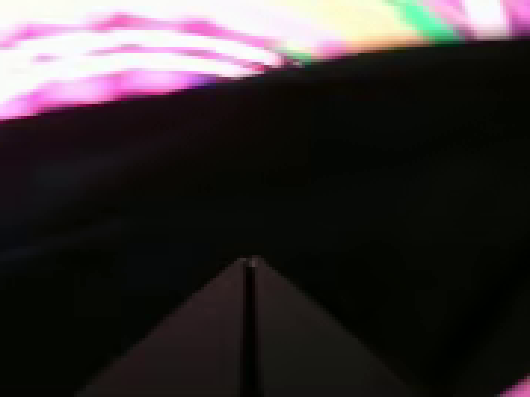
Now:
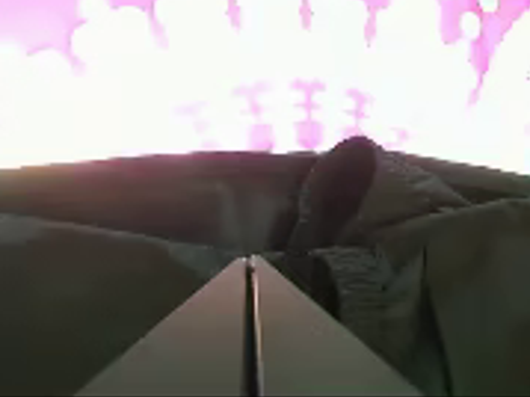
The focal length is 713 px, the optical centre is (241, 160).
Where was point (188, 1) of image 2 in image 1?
out of view
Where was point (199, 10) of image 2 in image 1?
out of view
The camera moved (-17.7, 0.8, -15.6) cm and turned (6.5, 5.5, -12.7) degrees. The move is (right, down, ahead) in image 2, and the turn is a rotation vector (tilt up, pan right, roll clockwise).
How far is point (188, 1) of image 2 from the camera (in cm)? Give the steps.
Same point in image 1: out of view, so can't triangulate
Depth by eye ~ 45.9 cm
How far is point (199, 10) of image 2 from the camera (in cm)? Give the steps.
Same point in image 1: out of view, so can't triangulate
Depth by eye ~ 46.2 cm
